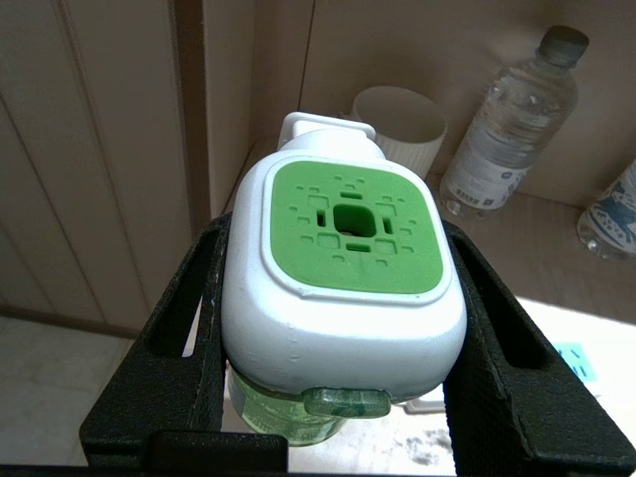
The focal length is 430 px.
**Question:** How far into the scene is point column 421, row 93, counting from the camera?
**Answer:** approximately 46 cm

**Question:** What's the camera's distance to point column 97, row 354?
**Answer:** approximately 104 cm

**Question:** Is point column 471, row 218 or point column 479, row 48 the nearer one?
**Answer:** point column 479, row 48

